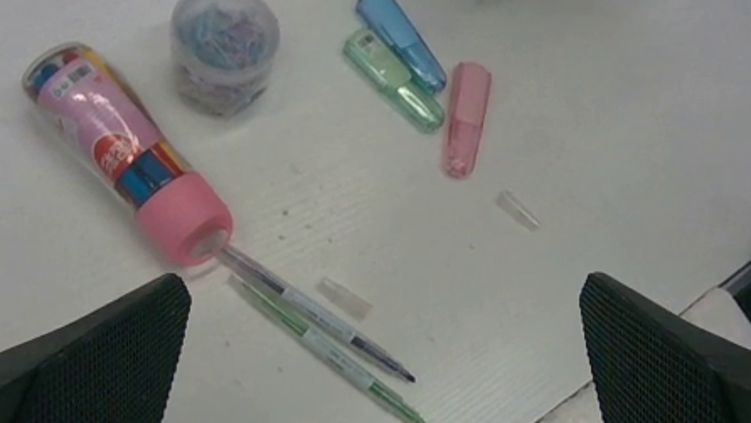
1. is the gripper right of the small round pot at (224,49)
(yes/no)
Yes.
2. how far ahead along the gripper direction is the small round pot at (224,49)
Approximately 231 millimeters.
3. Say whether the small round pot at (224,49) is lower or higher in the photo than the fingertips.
Higher.
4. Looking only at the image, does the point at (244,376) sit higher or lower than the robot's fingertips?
Lower.
